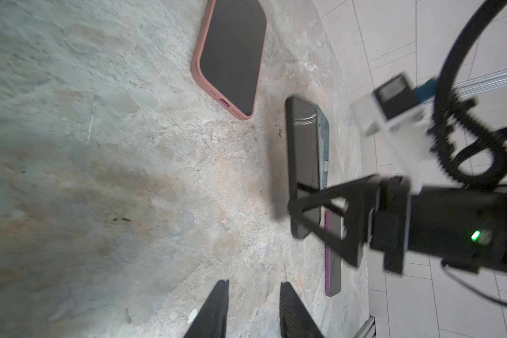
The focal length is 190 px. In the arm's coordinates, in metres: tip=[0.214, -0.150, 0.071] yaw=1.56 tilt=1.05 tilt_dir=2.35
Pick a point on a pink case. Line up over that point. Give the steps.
Pink case: at (230, 56)
Going straight down, the gripper lands at: (176, 270)
Gap right in the picture ≈ 0.033 m
Gap up in the picture ≈ 0.179 m
Picture right, in the arm's axes = (cos(yaw), sin(yaw)) = (cos(1.56), sin(1.56)) = (0.011, 1.000)
Picture up, in the arm's axes = (-sin(yaw), cos(yaw)) = (-1.000, 0.011)
Move = gap right × picture right + gap up × picture up = 0.033 × (0.011, 1.000) + 0.179 × (-1.000, 0.011) = (-0.179, 0.035) m
Target = tip + move = (0.214, -0.150) + (-0.179, 0.035) = (0.035, -0.115) m
Length of the move = √((-0.179)² + 0.035²) = 0.182 m
Lined up before moving (within 0.02 m)? 0.182 ≥ 0.02, so no
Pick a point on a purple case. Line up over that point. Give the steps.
Purple case: at (333, 264)
Going straight down, the gripper lands at: (176, 270)
Gap right in the picture ≈ 0.320 m
Gap up in the picture ≈ -0.047 m (measured in the arm's xy plane; from this camera angle, the point appears above the landing spot)
Picture right, in the arm's axes = (cos(yaw), sin(yaw)) = (cos(1.56), sin(1.56)) = (0.011, 1.000)
Picture up, in the arm's axes = (-sin(yaw), cos(yaw)) = (-1.000, 0.011)
Move = gap right × picture right + gap up × picture up = 0.320 × (0.011, 1.000) + (-0.047) × (-1.000, 0.011) = (0.051, 0.319) m
Target = tip + move = (0.214, -0.150) + (0.051, 0.319) = (0.265, 0.169) m
Length of the move = √(0.051² + 0.319²) = 0.323 m
Lined up before moving (within 0.02 m)? 0.323 ≥ 0.02, so no
